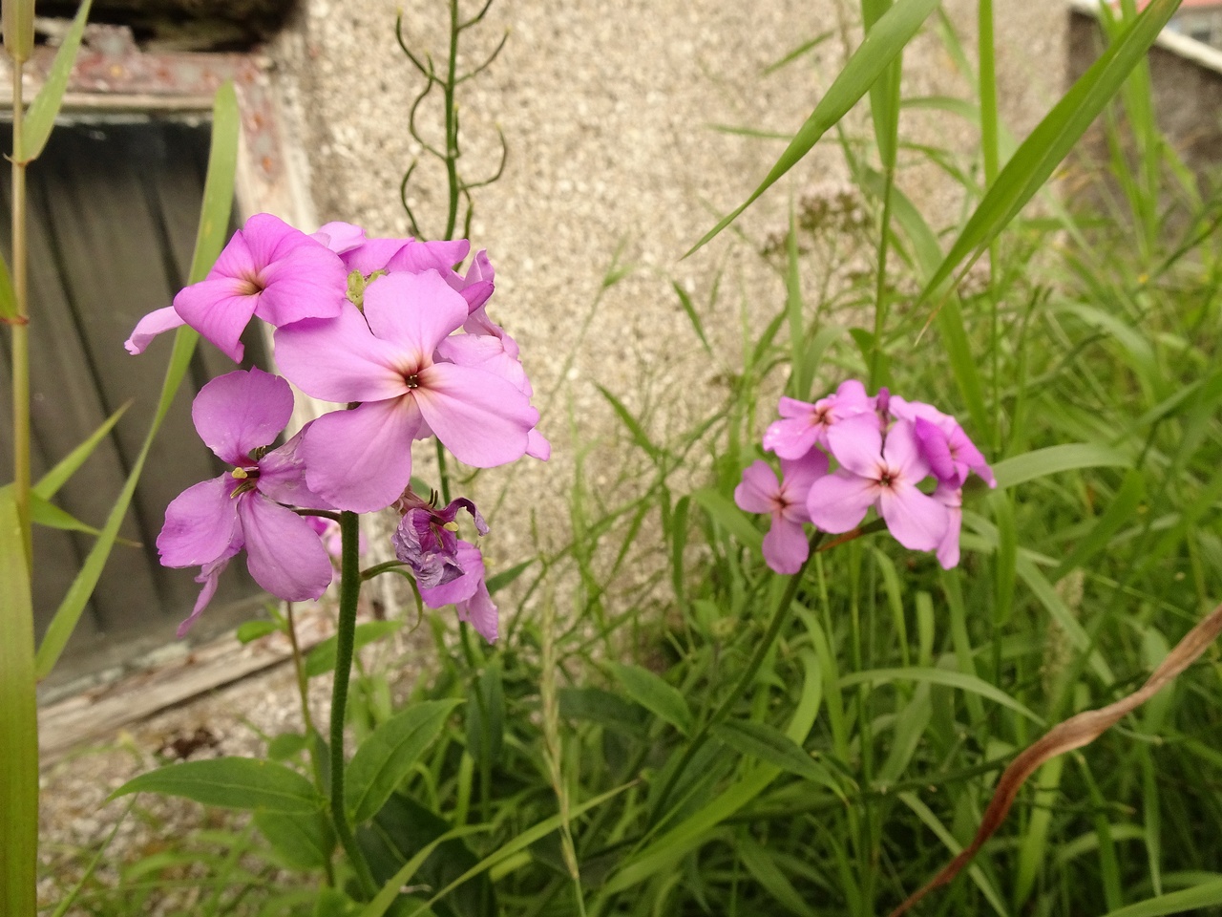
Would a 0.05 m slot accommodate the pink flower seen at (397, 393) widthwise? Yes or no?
Yes
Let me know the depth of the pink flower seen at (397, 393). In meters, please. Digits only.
0.085
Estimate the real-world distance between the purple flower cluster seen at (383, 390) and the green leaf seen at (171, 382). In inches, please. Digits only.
2.2
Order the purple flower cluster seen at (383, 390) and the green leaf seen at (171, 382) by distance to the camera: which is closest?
purple flower cluster
